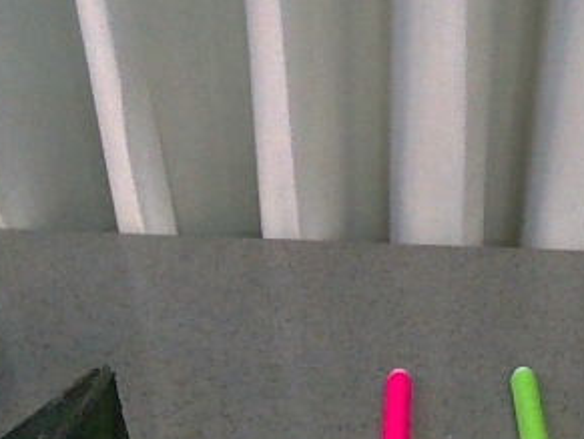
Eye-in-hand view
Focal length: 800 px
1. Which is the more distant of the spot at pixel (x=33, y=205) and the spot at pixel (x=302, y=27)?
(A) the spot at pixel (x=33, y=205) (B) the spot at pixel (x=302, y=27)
A
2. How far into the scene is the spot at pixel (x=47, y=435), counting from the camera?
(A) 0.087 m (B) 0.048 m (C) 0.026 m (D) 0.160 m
A
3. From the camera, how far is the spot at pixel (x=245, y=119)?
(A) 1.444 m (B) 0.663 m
B
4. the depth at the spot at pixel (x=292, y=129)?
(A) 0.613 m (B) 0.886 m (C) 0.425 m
A
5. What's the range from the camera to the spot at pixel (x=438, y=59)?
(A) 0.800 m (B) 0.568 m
B
